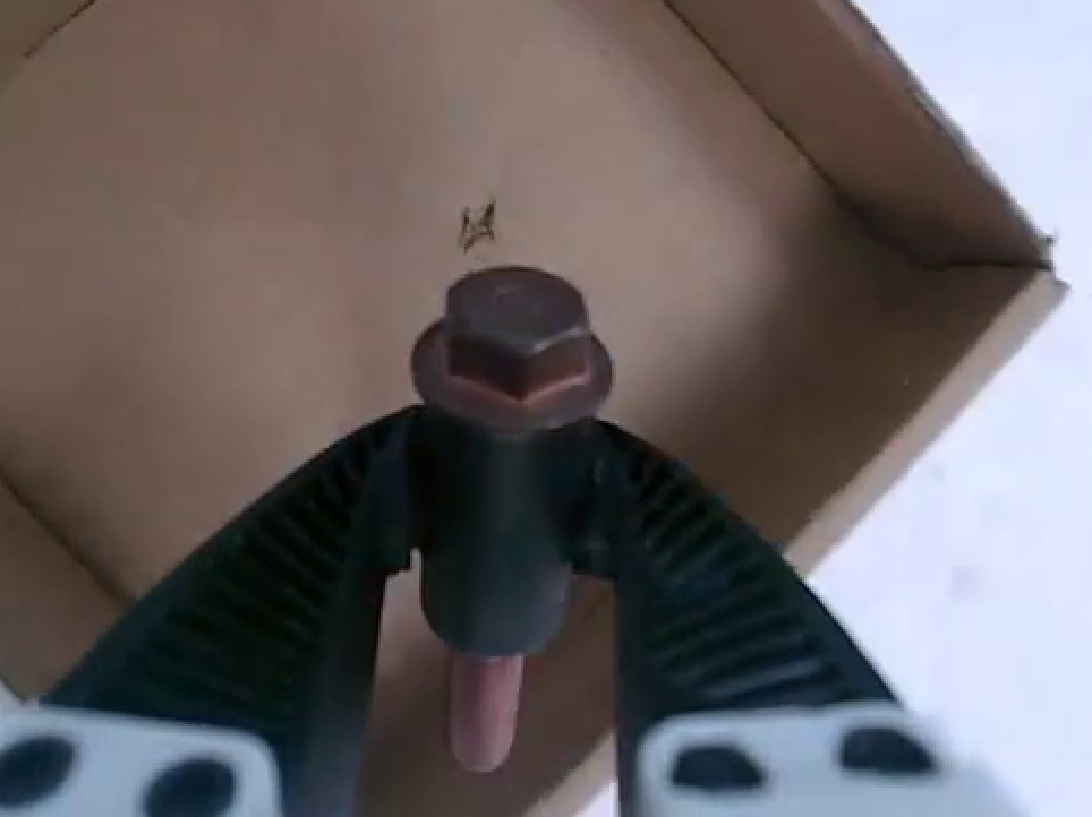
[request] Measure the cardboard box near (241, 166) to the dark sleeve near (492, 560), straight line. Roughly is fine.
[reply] 0.11 metres.
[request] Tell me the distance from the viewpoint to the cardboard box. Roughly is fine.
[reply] 0.20 metres.
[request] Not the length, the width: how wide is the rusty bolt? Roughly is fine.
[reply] 0.02 metres.
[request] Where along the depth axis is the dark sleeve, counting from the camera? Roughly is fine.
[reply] 0.11 metres.
